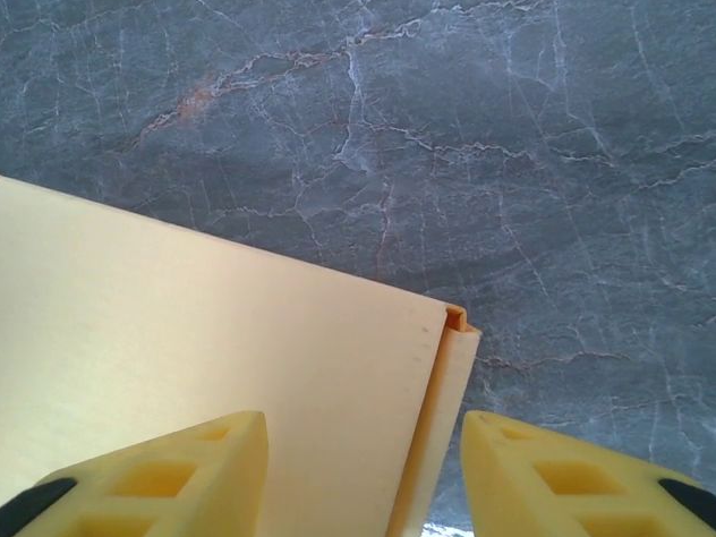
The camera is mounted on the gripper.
Operator: Could you estimate how far the spot at pixel <147, 213> is from the camera? Roughly is fine.
Robot: Around 172 millimetres
Operator: the spot at pixel <369, 15> vs the spot at pixel <213, 521>, which is further away
Robot: The spot at pixel <369, 15>
Operator: Estimate how far the spot at pixel <16, 340> lies from the spot at pixel <322, 491> in the physical scene. Roughly is fine.
Robot: Around 92 millimetres
Operator: How far does the camera sit from the spot at pixel <316, 403>? Roughly is fine.
Robot: Around 103 millimetres
Operator: What distance is the spot at pixel <16, 340> from the camera at? Roughly is fine.
Robot: Around 120 millimetres
Operator: Is it more than 200 millimetres from the camera to the spot at pixel <322, 491>? Return a boolean.
Robot: False
Operator: Could you check if the spot at pixel <138, 365> is closer to the camera than 50 millimetres? Return a boolean.
Robot: False
